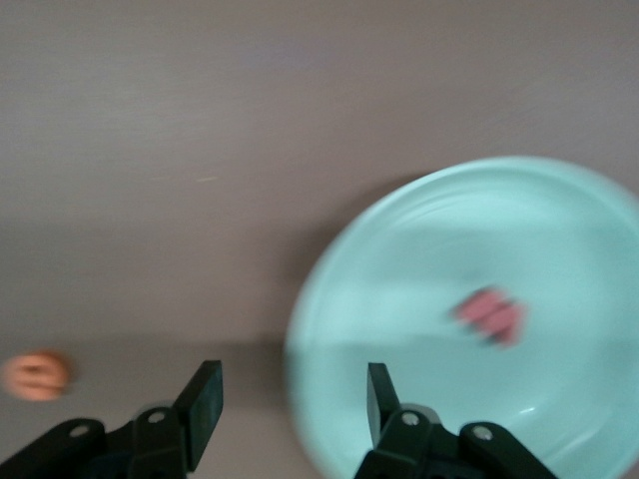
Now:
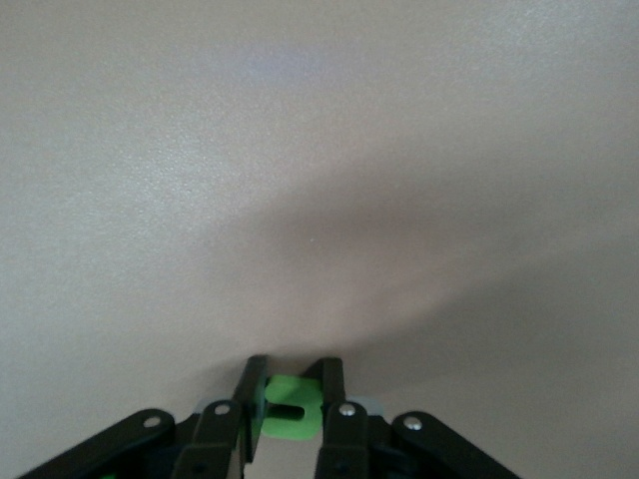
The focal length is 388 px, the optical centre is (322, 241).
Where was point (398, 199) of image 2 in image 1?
[24, 301]
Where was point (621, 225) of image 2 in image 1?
[174, 379]
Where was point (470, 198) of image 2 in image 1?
[75, 320]
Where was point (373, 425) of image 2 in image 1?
on the gripper
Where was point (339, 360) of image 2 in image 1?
on the gripper
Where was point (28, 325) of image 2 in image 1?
out of view
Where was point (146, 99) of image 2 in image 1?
out of view
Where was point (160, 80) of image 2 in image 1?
out of view
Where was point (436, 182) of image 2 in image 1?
[55, 301]
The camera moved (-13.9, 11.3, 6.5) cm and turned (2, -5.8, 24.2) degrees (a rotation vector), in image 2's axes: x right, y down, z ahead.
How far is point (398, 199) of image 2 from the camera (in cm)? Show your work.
In image 1: (24, 301)
Lens distortion: small
Without the rotation = (24, 301) rotated by (-2, 5.8, -24.2) degrees = (128, 413)
Disparity in x = 128 - 398 = -270 px
Pixels from centre = 128 - 322 = -194 px
Depth = (focal length * move right - pixels from centre * move ahead) / disparity = (388 * (-13.9) - (-194) * 6.5) / (-270) = (-5393.2 - (-1261)) / (-270) = -4132.2 / (-270) = 15.3 cm
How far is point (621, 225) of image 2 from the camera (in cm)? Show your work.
In image 1: (174, 379)
Lens distortion: small
Without the rotation = (174, 379) rotated by (-2, 5.8, -24.2) degrees = (285, 431)
Disparity in x = 285 - 621 = -336 px
Pixels from centre = 285 - 322 = -37 px
Depth = (focal length * move right - pixels from centre * move ahead) / disparity = (388 * (-13.9) - (-37) * 6.5) / (-336) = (-5393.2 - (-240.5)) / (-336) = -5152.7 / (-336) = 15.3 cm
